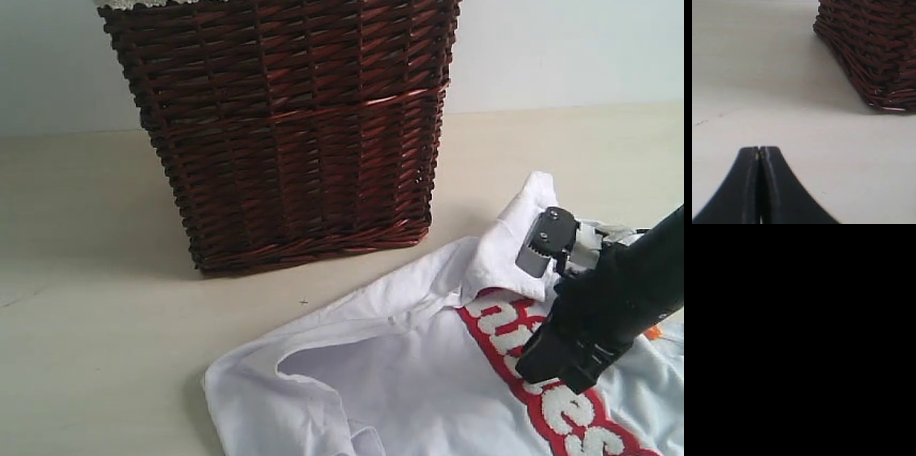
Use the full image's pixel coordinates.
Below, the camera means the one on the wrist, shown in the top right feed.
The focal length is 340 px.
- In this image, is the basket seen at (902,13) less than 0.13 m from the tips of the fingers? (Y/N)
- N
